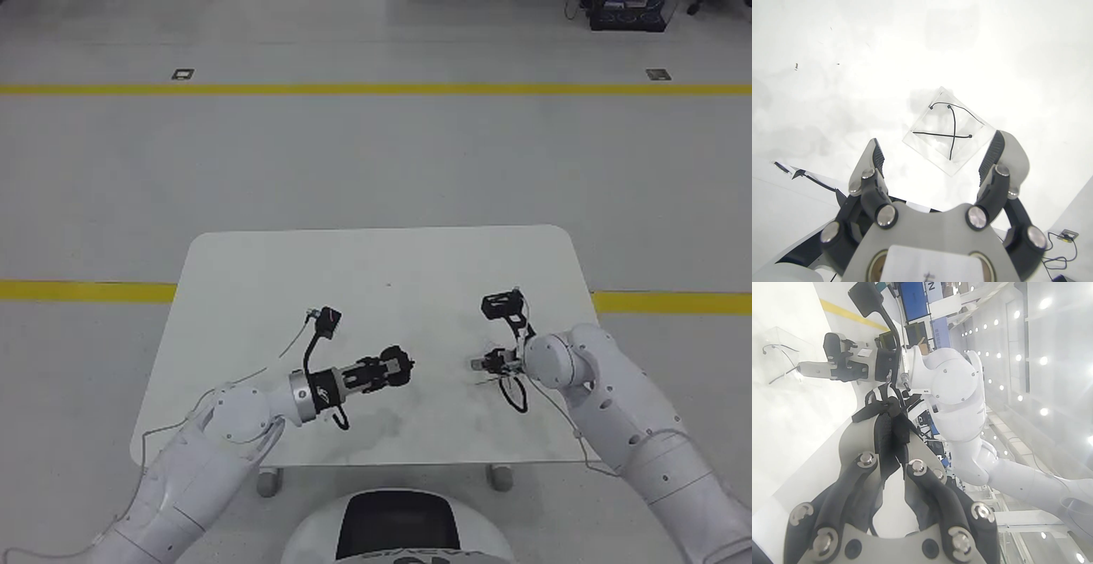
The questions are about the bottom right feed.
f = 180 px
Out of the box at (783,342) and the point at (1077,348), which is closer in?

box at (783,342)

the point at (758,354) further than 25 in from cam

No.

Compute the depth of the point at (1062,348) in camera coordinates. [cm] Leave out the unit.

488.4

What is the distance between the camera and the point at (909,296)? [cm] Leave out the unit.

512.3

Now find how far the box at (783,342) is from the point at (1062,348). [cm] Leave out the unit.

602.8

